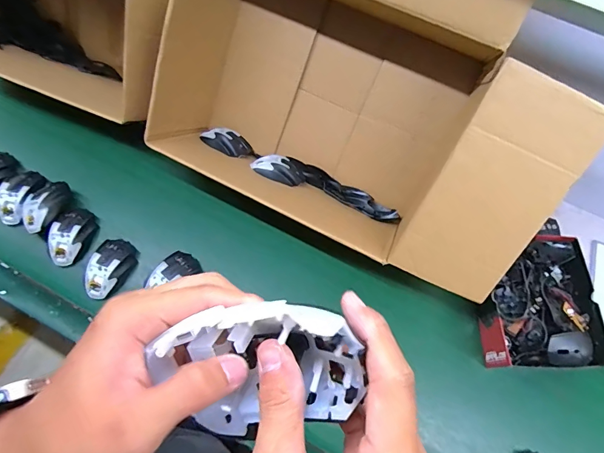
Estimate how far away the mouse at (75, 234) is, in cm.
76.1
